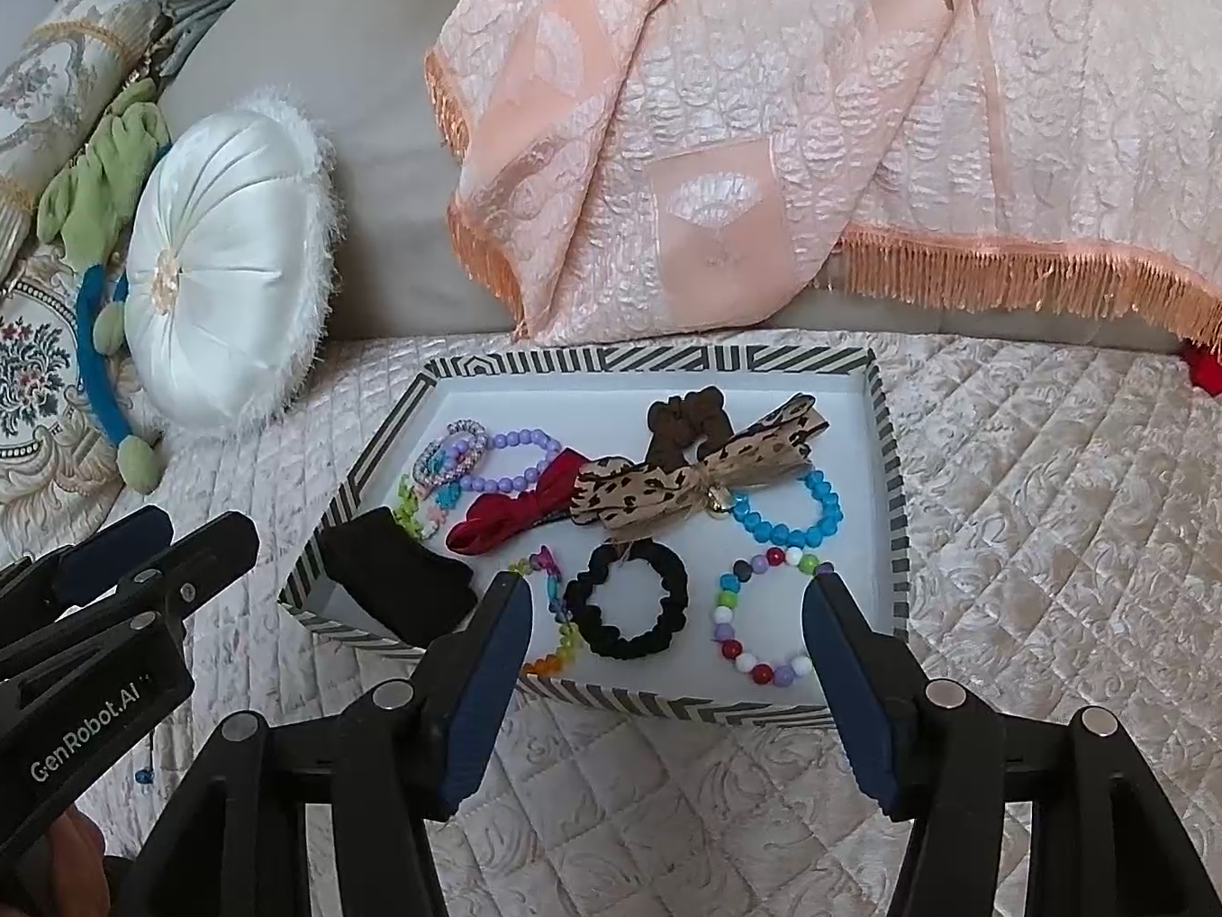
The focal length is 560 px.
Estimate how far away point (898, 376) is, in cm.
36.8
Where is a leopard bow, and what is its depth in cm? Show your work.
Location: (631, 497)
Edge pixels: (571, 514), (819, 433)
Size in the image = √((819 − 571)² + (514 − 433)²) = 261 px
Actual size ≈ 14.2 cm
Depth = focal length × actual size / size in the image = 560 × 14.2 / 261 = 30.5 cm
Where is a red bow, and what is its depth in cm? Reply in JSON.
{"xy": [496, 518], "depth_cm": 29.9}
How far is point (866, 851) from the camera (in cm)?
16.8
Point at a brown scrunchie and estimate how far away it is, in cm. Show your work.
Location: (681, 420)
Edge pixels: (651, 440), (727, 416)
Size in the image = √((727 − 651)² + (440 − 416)²) = 80 px
Actual size ≈ 4.8 cm
Depth = focal length × actual size / size in the image = 560 × 4.8 / 80 = 33.6 cm
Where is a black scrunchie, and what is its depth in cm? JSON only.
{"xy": [606, 640], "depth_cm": 25.4}
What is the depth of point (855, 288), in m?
0.382
